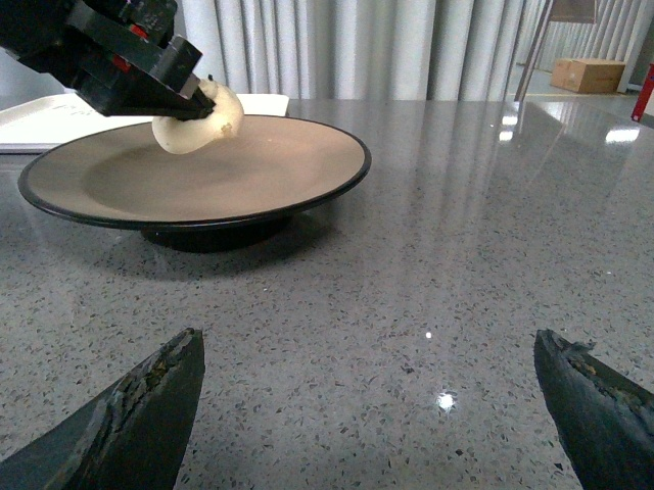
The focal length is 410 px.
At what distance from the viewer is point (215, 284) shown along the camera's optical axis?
23.6cm

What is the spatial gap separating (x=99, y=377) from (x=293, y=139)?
24.4 cm

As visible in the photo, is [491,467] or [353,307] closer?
[491,467]

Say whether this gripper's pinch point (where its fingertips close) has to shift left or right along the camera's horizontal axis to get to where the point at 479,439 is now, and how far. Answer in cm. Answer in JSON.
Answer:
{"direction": "right", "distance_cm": 5.0}

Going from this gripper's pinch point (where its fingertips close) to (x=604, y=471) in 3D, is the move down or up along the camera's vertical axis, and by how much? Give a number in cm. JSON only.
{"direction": "down", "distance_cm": 2.0}

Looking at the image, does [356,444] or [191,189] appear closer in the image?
[356,444]

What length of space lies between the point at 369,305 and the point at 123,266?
0.505ft

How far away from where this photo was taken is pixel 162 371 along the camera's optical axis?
8.0cm

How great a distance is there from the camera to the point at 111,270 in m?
0.248

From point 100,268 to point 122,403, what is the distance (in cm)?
20.6

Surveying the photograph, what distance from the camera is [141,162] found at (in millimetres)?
326

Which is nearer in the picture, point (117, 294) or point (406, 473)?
point (406, 473)

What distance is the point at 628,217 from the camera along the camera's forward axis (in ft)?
1.044

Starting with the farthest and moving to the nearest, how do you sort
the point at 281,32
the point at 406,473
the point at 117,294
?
the point at 281,32 → the point at 117,294 → the point at 406,473

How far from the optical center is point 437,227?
30.2cm

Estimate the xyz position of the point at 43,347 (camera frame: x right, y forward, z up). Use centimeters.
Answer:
(-13.5, 19.1, -4.6)

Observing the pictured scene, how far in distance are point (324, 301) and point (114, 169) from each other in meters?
0.200

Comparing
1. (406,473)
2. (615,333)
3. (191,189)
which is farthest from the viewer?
(191,189)

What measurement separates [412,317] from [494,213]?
0.155 metres

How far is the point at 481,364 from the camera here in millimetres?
184

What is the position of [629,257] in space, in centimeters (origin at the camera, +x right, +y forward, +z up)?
(20.0, 26.7, -0.5)

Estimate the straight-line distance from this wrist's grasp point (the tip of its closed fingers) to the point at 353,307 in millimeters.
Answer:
120

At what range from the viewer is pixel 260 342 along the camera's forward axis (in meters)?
0.196

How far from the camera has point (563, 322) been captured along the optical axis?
0.211m

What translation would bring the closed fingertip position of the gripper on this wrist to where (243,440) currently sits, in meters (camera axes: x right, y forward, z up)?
(-0.039, 0.051, -0.049)

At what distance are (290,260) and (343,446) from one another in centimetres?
13.1

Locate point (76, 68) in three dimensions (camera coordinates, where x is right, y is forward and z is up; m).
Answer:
(-0.139, 0.223, 0.100)
